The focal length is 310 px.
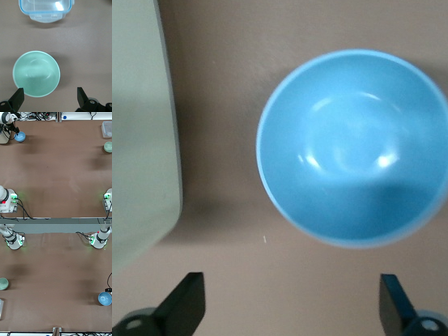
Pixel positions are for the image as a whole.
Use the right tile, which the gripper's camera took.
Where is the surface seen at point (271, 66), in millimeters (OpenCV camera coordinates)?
(-6, -80, 250)

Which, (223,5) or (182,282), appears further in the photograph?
(223,5)

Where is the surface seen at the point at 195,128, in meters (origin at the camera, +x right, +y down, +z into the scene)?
(-0.071, -0.034, 0.276)

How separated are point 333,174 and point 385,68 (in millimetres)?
88

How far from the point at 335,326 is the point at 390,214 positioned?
5.49 inches

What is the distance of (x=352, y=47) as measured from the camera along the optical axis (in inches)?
9.19

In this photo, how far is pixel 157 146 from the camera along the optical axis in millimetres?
237

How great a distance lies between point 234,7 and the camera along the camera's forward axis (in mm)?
244

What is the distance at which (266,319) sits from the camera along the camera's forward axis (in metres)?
0.309

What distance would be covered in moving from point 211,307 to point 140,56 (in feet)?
0.781

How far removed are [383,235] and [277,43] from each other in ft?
0.543

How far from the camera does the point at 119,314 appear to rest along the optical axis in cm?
34.6

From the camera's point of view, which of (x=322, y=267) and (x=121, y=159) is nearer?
(x=121, y=159)

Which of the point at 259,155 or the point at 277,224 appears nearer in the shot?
the point at 259,155

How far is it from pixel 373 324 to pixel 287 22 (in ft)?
0.905

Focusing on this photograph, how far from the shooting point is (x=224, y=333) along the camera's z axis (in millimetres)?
324

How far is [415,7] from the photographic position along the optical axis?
0.217m

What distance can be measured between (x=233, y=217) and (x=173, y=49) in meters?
0.150

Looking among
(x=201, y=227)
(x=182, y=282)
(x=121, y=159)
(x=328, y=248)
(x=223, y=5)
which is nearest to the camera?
(x=182, y=282)

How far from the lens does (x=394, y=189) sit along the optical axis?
0.763 ft

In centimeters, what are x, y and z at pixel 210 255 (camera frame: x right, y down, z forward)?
(-6.6, 8.3, 30.5)

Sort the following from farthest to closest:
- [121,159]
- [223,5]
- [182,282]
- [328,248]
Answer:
[328,248] > [223,5] > [121,159] > [182,282]

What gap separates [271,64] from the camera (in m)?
0.249
